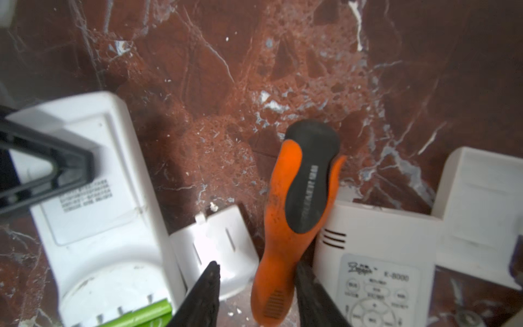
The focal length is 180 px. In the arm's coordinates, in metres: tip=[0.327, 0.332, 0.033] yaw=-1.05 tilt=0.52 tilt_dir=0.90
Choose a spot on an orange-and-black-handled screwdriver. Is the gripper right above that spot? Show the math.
Orange-and-black-handled screwdriver: pixel (304, 178)
Spot straight below the gripper: (259, 252)
Gap right in the picture ≈ 0.025 m
Gap up in the picture ≈ 0.044 m
Picture right, in the arm's axes = (cos(yaw), sin(yaw)) = (cos(-1.05), sin(-1.05)) = (0.498, -0.867)
Picture up, in the arm's axes = (-sin(yaw), cos(yaw)) = (0.867, 0.498)
Move = gap right × picture right + gap up × picture up = 0.025 × (0.498, -0.867) + 0.044 × (0.867, 0.498) = (0.051, 0.000) m
Goal = tip + move = (0.327, 0.332) + (0.051, 0.000) = (0.378, 0.332) m
Length of the move = √(0.051² + 0.000²) = 0.051 m
Lined up (within 0.02 m)? 0.051 ≥ 0.02, so no
